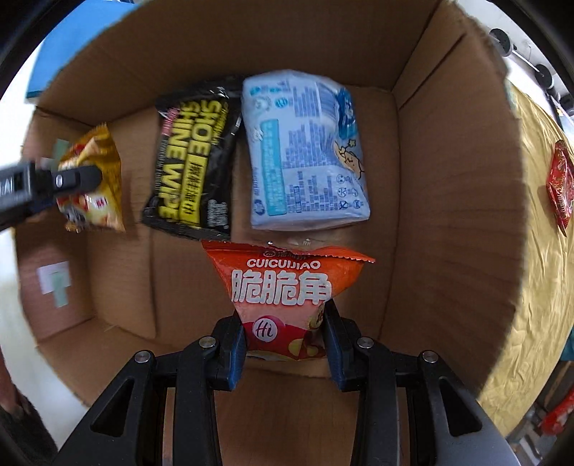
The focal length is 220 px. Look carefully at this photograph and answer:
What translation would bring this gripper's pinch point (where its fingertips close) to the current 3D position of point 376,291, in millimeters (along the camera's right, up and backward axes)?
(66, 2, -21)

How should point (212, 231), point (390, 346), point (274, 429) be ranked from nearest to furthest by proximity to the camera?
point (274, 429), point (390, 346), point (212, 231)

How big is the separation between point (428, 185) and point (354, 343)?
9.3 centimetres

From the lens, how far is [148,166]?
6.41 inches

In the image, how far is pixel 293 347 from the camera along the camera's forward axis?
0.300ft

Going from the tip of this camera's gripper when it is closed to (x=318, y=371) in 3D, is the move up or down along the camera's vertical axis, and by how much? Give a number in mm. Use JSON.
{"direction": "down", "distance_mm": 70}

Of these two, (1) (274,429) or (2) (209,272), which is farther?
(2) (209,272)

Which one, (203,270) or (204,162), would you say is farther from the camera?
(203,270)

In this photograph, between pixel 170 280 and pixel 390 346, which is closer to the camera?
pixel 390 346

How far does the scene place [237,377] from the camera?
0.07m

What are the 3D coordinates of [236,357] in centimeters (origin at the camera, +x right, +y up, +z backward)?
(-1.8, -4.3, -7.4)

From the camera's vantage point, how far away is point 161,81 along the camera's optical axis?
0.12 m

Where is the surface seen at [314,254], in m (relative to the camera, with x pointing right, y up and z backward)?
(0.014, -0.005, -0.102)

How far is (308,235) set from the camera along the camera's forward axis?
15.2 cm

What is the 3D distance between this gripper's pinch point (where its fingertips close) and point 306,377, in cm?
8.6

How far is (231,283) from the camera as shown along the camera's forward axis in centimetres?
10.0

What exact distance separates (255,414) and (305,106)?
194 mm

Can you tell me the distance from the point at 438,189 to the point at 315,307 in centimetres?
8.6

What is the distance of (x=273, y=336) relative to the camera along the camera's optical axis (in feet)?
0.30

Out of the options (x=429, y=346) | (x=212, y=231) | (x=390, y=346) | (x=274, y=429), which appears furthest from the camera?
(x=212, y=231)

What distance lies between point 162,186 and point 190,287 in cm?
8.4

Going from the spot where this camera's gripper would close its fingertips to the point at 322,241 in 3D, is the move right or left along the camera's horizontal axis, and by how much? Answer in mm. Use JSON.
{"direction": "right", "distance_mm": 24}

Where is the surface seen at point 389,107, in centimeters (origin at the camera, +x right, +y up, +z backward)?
(8.0, 10.5, -13.2)

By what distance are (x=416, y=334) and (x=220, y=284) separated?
142 millimetres

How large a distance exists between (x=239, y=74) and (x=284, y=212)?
11.7 centimetres

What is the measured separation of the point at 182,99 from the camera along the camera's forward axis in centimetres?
13.0

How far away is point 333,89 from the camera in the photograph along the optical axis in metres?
0.10
